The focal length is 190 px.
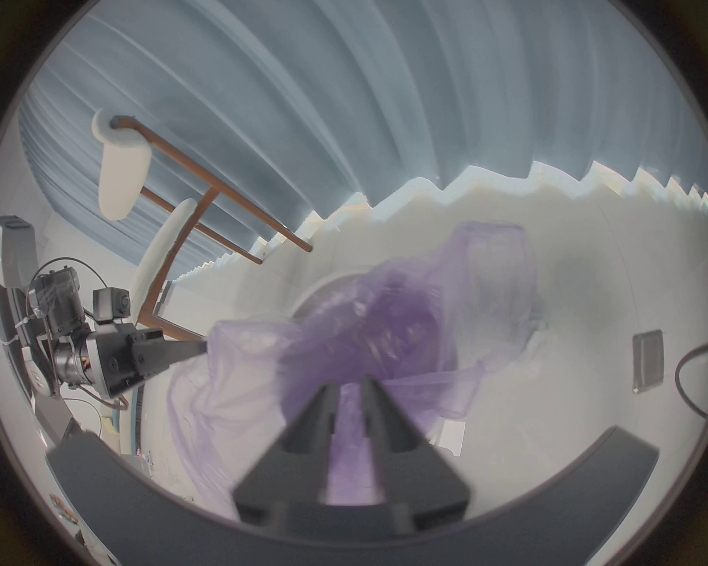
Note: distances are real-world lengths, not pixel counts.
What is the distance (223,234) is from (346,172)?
2.258 ft

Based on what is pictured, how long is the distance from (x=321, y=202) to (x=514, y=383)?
700 mm

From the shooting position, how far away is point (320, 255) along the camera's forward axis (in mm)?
652

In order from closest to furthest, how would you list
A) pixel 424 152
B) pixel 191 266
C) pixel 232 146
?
pixel 424 152
pixel 232 146
pixel 191 266

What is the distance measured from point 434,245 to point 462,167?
246mm

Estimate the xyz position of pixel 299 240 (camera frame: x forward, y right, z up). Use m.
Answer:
(0.644, -0.187, 0.152)

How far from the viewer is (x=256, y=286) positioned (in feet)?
2.654

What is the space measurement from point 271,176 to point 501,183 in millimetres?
711

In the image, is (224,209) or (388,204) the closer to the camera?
(388,204)

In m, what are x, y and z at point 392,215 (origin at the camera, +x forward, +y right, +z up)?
(0.556, 0.117, 0.208)

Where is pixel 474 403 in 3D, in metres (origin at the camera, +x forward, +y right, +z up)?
(0.272, 0.216, -0.213)

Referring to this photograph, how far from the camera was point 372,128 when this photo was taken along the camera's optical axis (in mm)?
383

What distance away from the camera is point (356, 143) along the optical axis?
1.312 feet

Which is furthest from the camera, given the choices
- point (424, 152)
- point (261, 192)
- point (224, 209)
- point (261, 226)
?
point (261, 226)

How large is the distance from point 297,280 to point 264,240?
16.97 inches

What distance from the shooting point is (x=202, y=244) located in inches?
42.73

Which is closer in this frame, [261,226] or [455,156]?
[455,156]

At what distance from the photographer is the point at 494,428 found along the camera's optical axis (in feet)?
0.767

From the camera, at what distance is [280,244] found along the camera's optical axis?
0.851 m

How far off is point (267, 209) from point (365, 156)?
1.345 ft

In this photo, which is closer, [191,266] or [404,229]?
[404,229]

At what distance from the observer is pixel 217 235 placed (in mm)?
693

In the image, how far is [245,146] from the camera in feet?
1.538
